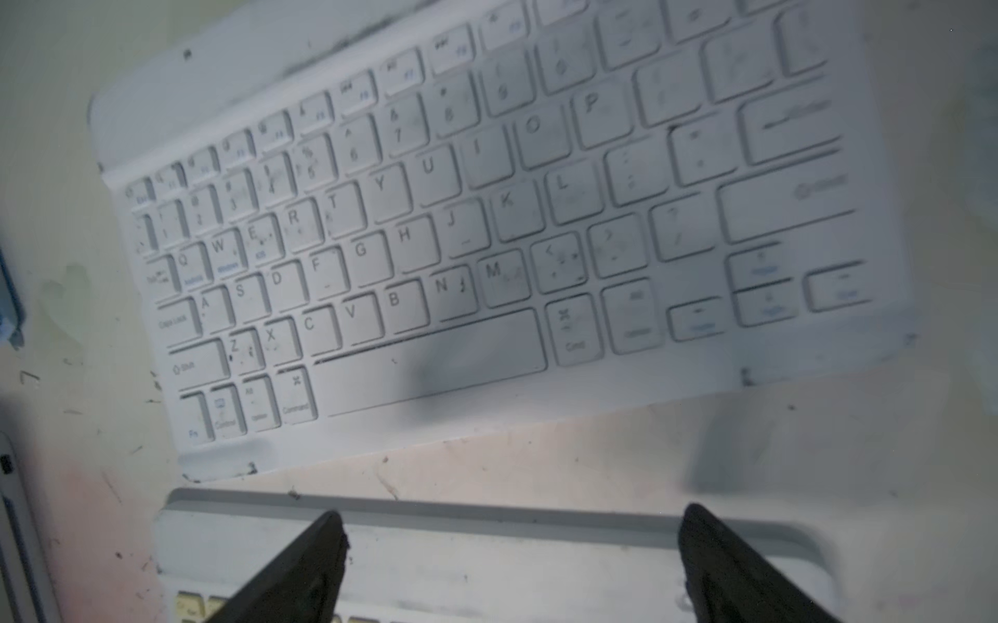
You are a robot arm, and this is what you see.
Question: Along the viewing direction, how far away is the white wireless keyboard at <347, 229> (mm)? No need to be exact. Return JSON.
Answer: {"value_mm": 120}

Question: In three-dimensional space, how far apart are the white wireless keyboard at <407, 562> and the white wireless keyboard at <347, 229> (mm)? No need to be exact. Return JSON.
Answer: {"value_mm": 113}

